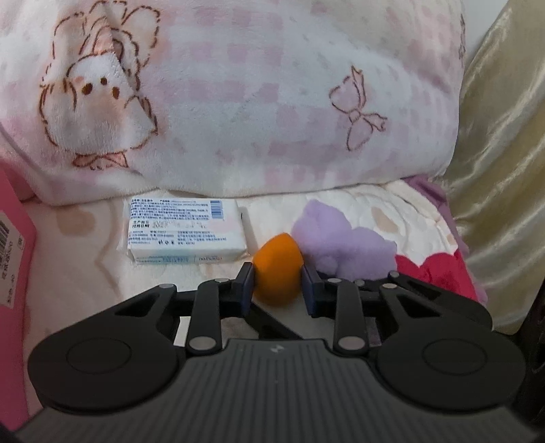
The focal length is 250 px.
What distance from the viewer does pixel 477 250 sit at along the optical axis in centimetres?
46.5

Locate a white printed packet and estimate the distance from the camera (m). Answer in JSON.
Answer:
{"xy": [184, 235], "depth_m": 0.154}

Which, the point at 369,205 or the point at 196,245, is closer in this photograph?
the point at 196,245

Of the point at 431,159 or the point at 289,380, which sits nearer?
the point at 289,380

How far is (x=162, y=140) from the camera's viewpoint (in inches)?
6.08

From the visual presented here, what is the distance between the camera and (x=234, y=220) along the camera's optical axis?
0.174m

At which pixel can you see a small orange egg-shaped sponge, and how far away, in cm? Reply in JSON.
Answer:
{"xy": [278, 269], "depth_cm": 14.7}

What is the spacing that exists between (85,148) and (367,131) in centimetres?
23.2

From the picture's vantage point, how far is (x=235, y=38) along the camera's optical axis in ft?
0.482

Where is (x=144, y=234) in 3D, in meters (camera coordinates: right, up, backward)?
(-0.081, -0.015, -0.143)

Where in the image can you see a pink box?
[13, 273]

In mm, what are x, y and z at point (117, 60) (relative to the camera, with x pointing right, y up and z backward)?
(-99, 94, -116)

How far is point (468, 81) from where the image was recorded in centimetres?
45.6

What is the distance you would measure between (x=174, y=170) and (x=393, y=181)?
259 mm

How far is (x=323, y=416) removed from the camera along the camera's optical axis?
0.037 m

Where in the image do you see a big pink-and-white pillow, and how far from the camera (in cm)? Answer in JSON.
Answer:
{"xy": [255, 102], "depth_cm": 17.1}

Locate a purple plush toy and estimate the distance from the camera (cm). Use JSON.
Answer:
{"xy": [341, 242], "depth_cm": 17.4}

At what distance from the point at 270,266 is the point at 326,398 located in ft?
0.347

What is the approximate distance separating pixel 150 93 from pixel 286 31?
108mm

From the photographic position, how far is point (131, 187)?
0.547 ft

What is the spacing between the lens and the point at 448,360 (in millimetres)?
45

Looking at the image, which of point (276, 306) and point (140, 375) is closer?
point (140, 375)
